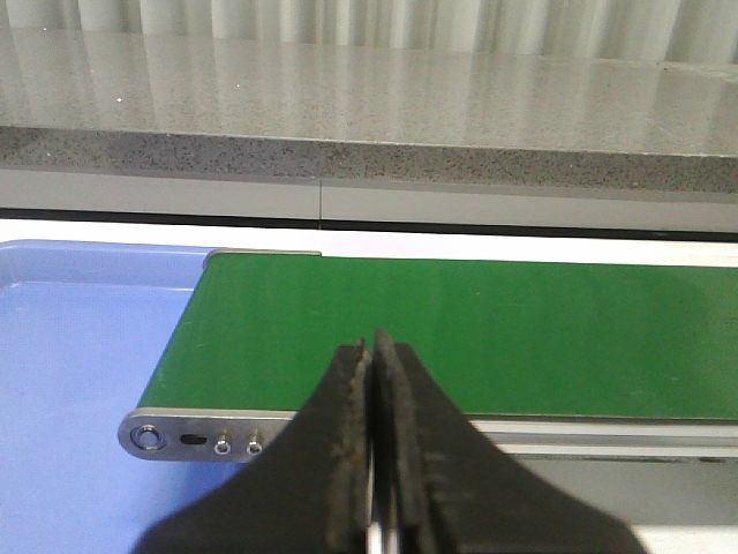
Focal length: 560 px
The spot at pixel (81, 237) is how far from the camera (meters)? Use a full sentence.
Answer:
The spot at pixel (81, 237) appears at a camera distance of 0.545 m.
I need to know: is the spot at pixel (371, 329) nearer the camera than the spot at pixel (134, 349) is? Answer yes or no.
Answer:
yes
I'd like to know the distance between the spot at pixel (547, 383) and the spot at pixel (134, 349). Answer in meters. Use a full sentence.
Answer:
The spot at pixel (547, 383) and the spot at pixel (134, 349) sit about 0.277 m from each other.
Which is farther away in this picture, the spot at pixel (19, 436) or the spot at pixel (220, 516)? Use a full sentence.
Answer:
Of the spot at pixel (19, 436) and the spot at pixel (220, 516), the one sitting further away is the spot at pixel (19, 436).
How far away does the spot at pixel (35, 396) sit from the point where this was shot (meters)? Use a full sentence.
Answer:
In this image, the depth of the spot at pixel (35, 396) is roughly 0.354 m.
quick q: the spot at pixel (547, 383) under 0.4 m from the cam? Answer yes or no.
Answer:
yes
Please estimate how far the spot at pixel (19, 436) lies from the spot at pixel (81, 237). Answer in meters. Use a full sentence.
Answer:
The segment joining the spot at pixel (19, 436) and the spot at pixel (81, 237) has a length of 0.262 m.
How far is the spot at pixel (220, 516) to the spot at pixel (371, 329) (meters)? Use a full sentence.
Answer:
The 3D distance between the spot at pixel (220, 516) and the spot at pixel (371, 329) comes to 0.261 m.
